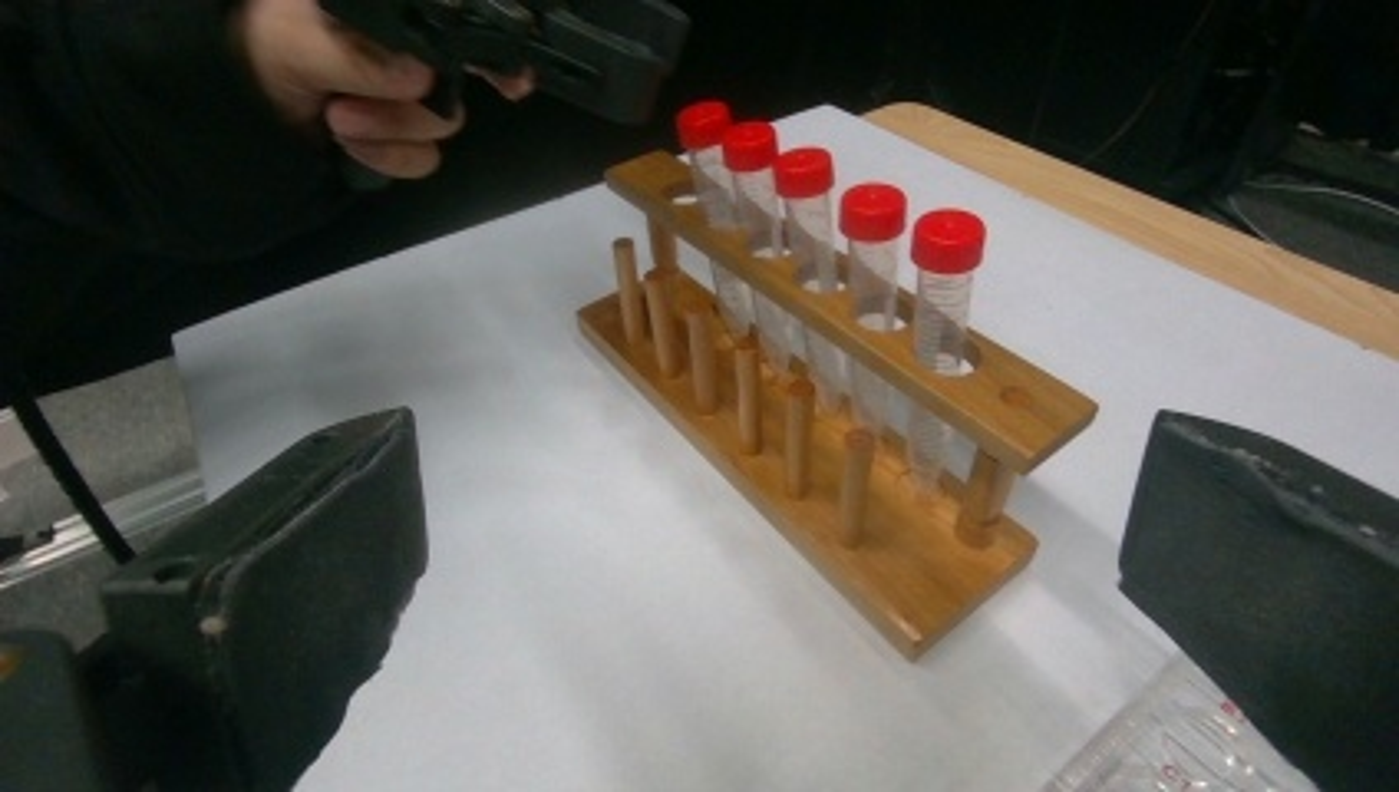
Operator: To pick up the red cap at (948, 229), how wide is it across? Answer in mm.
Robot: about 19 mm
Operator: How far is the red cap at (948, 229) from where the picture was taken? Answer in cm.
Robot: about 21.0 cm
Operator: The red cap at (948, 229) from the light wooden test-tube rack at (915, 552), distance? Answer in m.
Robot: about 0.121 m
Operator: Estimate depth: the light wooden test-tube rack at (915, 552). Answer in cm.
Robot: about 26.6 cm
